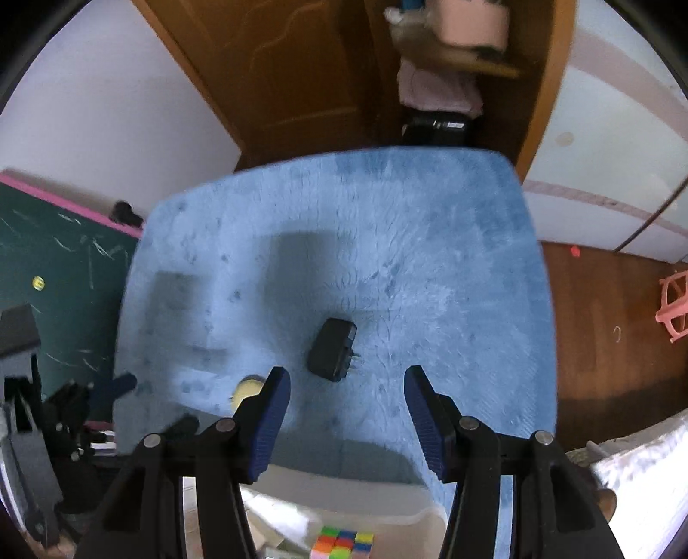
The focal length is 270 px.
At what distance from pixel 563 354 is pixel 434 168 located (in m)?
0.900

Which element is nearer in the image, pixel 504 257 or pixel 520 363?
pixel 520 363

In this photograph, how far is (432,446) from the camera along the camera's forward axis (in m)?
0.077

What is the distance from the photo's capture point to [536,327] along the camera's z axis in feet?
0.722

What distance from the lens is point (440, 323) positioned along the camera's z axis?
24.5 centimetres

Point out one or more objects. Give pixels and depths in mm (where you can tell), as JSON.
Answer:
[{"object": "black plug adapter", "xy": [332, 355], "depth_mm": 238}, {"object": "colour cube", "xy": [342, 544]}]

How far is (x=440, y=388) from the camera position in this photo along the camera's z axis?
229mm

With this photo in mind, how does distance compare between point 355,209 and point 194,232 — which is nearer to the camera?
point 355,209

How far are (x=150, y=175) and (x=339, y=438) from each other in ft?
3.549

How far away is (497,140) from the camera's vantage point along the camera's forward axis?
1.879ft

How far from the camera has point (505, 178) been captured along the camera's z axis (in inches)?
10.65

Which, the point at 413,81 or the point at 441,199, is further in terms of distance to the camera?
the point at 413,81

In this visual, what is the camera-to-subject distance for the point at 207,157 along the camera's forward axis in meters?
1.012

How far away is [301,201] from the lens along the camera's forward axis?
32.2 centimetres

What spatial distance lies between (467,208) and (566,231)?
886 mm

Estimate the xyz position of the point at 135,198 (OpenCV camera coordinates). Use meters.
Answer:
(-0.767, -0.381, 0.669)

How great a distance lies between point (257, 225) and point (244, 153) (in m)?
1.320

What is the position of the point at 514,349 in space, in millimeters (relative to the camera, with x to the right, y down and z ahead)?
(163, 45, 220)
